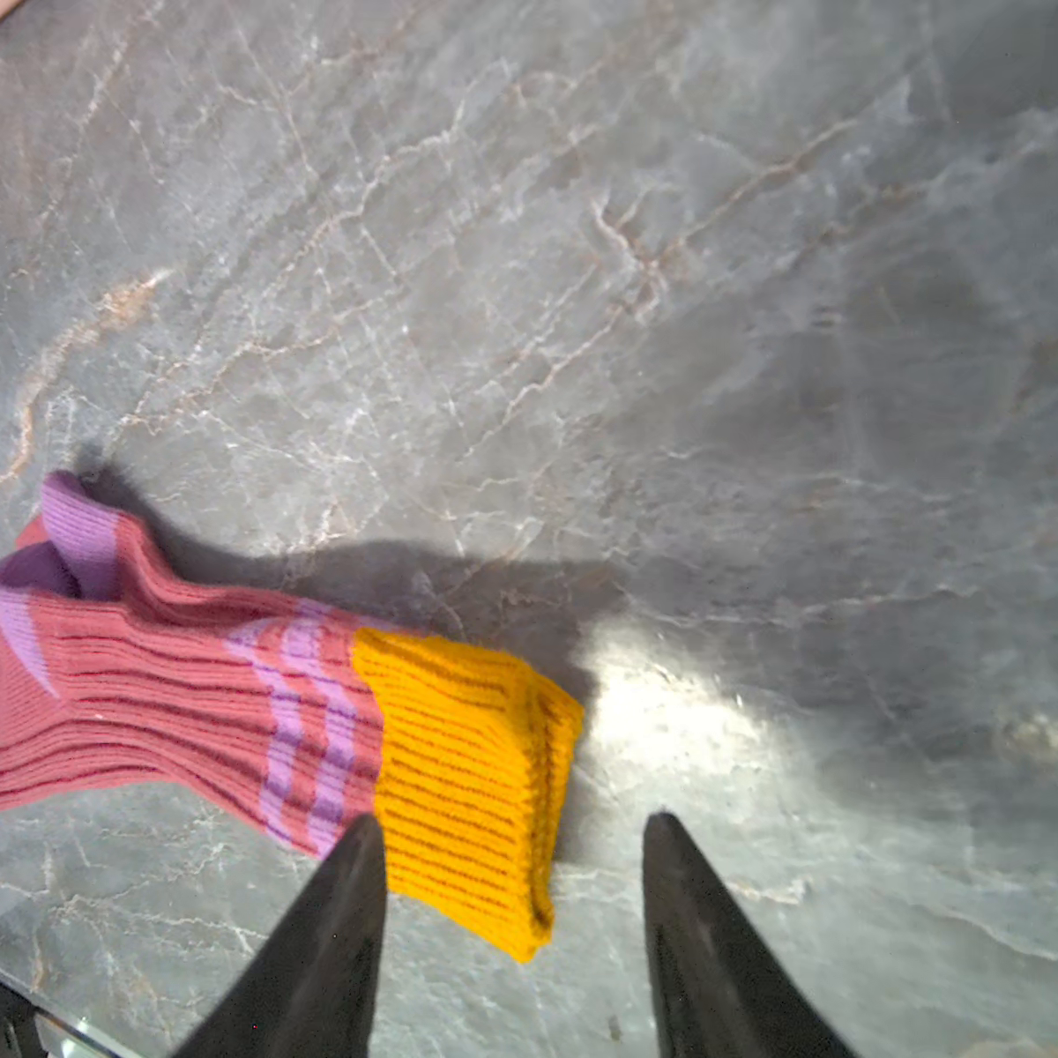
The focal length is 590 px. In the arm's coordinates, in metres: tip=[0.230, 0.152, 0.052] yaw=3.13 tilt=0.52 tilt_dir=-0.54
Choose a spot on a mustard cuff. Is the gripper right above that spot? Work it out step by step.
Mustard cuff: pixel (465, 761)
Spot straight below the gripper: (588, 732)
Error right in the picture ≈ -0.022 m
Error up in the picture ≈ -0.004 m
Picture right, in the arm's axes = (cos(yaw), sin(yaw)) = (cos(3.13), sin(3.13)) = (-1.000, 0.012)
Picture up, in the arm's axes = (-sin(yaw), cos(yaw)) = (-0.012, -1.000)
Move = error right · picture right + error up · picture up = -0.022 · (-1.000, 0.012) + (-0.004) · (-0.012, -1.000) = (0.022, 0.004) m
Goal = tip + move = (0.230, 0.152) + (0.022, 0.004) = (0.252, 0.156) m
Length of the move = √(0.022² + 0.004²) = 0.022 m
Lined up (within 0.02 m)? 0.022 ≥ 0.02, so no
